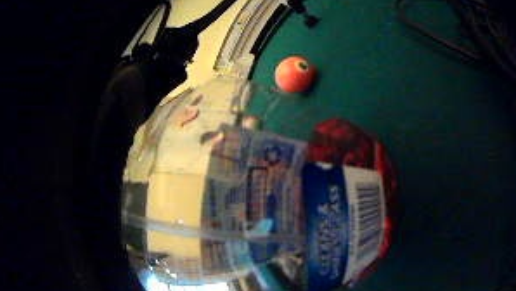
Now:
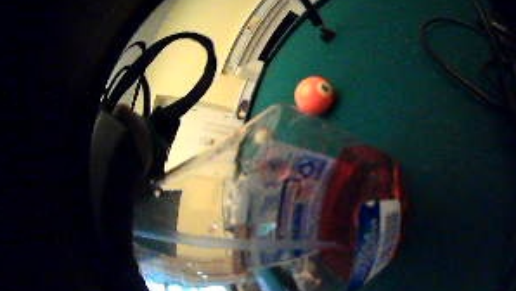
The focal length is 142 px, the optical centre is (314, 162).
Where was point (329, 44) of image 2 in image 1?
[313, 28]
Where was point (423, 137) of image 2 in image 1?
[403, 101]
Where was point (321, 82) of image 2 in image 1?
[298, 60]
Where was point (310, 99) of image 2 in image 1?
[289, 78]
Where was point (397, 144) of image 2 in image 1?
[376, 112]
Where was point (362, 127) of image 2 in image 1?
[341, 100]
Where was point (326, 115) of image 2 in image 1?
[306, 92]
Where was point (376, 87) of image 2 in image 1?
[355, 60]
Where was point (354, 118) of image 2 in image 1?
[333, 93]
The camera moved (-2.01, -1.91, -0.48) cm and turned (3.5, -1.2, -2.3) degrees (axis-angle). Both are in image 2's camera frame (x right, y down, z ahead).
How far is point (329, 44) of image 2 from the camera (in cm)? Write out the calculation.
Match in image 1: (313, 28)
Lens distortion: too large to triangulate
Depth ≈ 26.0 cm
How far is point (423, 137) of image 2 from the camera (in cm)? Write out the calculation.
Match in image 1: (403, 101)
Lens distortion: too large to triangulate
Depth ≈ 10.1 cm
